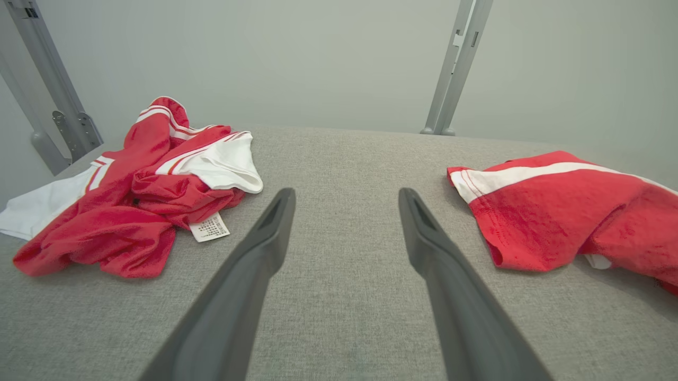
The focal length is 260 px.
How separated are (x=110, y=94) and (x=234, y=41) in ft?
1.234

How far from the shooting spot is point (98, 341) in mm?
156

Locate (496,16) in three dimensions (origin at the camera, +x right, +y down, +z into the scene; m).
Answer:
(0.371, -0.389, 0.599)

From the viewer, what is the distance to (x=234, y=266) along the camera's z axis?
6.8 cm

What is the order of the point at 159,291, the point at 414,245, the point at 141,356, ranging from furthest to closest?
the point at 159,291 > the point at 141,356 > the point at 414,245

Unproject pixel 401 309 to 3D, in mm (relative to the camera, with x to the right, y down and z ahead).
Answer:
(45, 93, 185)

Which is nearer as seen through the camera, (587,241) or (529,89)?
(587,241)

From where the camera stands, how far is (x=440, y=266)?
0.071 metres

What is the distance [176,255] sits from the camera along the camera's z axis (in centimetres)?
20.5

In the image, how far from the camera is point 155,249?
0.193 metres

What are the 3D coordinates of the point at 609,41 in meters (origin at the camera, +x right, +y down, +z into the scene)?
(0.696, -0.360, 0.626)

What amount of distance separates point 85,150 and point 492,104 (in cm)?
117.1

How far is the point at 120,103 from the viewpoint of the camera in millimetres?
674

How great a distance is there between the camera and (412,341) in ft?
0.557

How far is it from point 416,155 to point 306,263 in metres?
0.228

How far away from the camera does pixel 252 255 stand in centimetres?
7.2

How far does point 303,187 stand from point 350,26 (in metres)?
0.487

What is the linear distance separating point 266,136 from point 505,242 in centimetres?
32.4

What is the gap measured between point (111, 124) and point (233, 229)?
752mm

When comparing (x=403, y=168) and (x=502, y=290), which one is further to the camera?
(x=403, y=168)

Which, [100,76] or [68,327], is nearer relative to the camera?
[68,327]

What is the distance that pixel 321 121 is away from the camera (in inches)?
28.94

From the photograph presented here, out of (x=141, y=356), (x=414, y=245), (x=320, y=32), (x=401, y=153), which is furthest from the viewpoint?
(x=320, y=32)
